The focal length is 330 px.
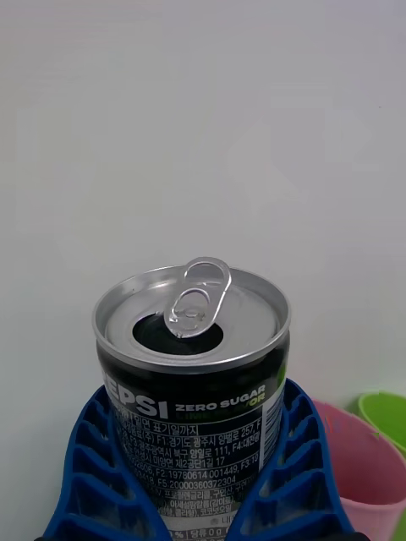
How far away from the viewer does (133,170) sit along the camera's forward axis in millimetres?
301

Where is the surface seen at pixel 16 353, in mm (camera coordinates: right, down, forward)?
(-169, 74, 301)

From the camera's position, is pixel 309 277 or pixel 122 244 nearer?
pixel 122 244

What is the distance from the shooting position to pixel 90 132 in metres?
0.283

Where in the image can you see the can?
(193, 372)

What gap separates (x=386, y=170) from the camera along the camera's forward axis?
0.391m

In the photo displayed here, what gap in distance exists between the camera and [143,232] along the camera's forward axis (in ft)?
1.035

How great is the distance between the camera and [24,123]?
266 mm

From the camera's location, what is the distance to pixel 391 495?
320mm

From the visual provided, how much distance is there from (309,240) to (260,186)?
0.088 metres

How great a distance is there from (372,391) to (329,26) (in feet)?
1.496

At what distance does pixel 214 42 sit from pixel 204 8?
1.11 inches

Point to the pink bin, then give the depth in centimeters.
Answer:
[359, 473], 37.2 centimeters

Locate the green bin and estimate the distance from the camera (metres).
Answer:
[386, 416], 0.465 metres

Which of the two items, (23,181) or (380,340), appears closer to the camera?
(23,181)

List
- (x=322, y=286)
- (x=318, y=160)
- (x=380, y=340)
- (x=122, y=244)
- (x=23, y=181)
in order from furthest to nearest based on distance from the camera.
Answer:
(x=380, y=340) > (x=322, y=286) > (x=318, y=160) > (x=122, y=244) > (x=23, y=181)

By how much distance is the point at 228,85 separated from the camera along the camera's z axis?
312 mm

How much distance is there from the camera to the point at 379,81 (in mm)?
362

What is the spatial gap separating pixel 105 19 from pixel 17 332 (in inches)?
10.96

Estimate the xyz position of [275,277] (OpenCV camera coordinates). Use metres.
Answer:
(0.083, 0.006, 0.374)
